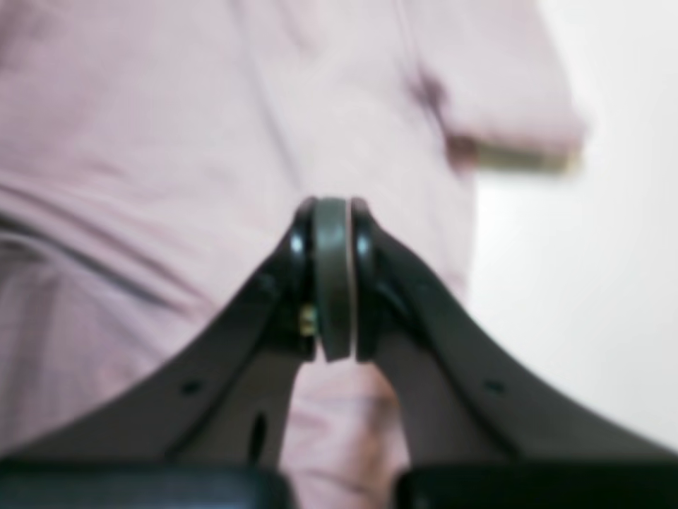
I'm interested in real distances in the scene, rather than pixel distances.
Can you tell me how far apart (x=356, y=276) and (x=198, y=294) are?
12.3cm

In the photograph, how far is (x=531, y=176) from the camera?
16.3 centimetres

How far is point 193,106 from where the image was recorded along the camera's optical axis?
203mm

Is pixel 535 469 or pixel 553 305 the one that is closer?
pixel 535 469

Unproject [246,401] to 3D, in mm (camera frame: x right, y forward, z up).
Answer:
(-15, 65, -25)

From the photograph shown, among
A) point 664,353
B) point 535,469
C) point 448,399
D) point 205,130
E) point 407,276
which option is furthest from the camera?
point 205,130

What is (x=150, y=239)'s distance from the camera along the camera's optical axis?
0.651 ft

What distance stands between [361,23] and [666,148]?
14.1cm

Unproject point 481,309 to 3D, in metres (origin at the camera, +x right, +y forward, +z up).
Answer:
(0.061, 0.164, -0.024)

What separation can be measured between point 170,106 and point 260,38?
59 millimetres

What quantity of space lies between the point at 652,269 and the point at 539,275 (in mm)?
42

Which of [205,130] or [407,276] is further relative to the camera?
[205,130]

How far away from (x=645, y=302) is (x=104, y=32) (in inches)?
11.80

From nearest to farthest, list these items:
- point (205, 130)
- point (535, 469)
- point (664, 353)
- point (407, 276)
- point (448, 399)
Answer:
point (535, 469) → point (448, 399) → point (407, 276) → point (664, 353) → point (205, 130)

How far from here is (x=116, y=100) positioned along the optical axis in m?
0.215

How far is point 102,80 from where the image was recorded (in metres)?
0.218

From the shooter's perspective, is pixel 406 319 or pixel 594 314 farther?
pixel 594 314

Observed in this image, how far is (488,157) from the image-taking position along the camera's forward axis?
0.167 m

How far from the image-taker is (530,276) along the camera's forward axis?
0.528 ft

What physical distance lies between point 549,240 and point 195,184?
0.170 meters

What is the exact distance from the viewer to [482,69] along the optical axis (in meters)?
0.168

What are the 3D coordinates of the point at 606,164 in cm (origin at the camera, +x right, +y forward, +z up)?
(11.0, 15.6, 3.7)

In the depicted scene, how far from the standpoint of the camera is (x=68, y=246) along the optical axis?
20.2 centimetres
